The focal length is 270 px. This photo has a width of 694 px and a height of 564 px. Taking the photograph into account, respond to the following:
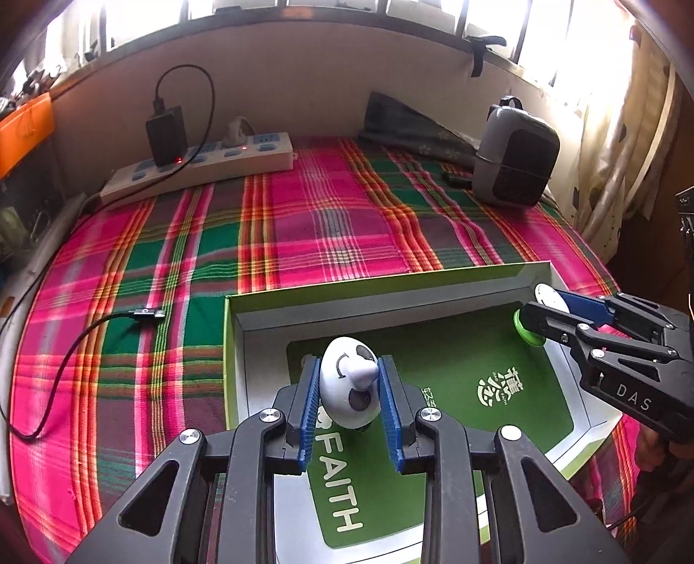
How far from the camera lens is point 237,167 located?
259mm

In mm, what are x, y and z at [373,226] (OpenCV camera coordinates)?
(23, -60, 228)

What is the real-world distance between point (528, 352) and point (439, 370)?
8.0 cm

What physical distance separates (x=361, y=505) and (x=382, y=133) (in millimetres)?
439

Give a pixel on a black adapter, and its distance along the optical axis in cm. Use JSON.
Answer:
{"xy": [166, 134], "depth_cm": 21.2}

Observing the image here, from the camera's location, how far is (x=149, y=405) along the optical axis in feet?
0.382

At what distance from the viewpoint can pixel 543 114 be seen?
35.8 centimetres

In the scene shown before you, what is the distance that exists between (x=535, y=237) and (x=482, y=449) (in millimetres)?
308

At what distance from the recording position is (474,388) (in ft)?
0.476

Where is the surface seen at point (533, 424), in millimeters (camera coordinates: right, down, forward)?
(125, 86, 130)

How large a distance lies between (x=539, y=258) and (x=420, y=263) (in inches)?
6.30

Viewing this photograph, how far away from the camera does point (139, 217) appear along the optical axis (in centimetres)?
21.8

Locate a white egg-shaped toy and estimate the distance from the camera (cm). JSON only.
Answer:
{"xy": [348, 382], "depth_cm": 11.0}

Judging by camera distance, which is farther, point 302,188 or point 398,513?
point 302,188

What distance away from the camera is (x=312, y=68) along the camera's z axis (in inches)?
10.57

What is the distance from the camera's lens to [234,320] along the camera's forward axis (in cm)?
13.3

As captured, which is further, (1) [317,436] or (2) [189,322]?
(2) [189,322]

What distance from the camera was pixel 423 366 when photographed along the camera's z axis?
15.2cm

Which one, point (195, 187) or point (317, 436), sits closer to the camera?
point (317, 436)
